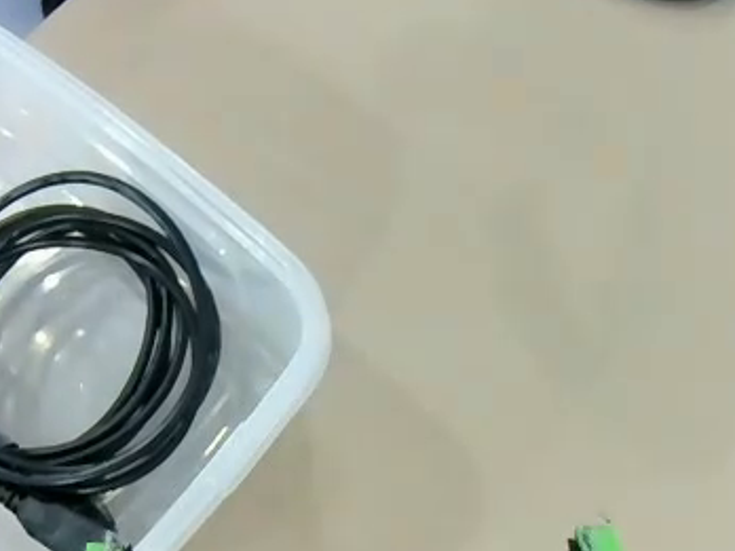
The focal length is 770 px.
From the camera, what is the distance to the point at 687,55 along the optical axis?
475 mm

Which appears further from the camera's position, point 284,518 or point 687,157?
point 687,157

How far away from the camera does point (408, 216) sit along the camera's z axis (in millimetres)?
434

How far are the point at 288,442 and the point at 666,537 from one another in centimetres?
20.8

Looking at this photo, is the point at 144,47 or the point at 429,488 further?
the point at 144,47

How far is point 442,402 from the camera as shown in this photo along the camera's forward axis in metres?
0.40

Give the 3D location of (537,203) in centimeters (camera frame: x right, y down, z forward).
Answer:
(9.8, -4.3, 43.5)

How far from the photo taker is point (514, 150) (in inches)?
17.64

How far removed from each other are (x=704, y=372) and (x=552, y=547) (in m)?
0.13

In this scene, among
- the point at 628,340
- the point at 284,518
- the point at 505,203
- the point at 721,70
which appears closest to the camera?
the point at 284,518

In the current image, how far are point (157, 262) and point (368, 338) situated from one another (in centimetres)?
11.9

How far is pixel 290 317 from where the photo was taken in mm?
317

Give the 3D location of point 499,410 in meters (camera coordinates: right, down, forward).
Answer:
(0.070, 0.070, 0.392)

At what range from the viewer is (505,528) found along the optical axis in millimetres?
370

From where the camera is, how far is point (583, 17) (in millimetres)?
486

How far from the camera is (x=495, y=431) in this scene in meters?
0.39
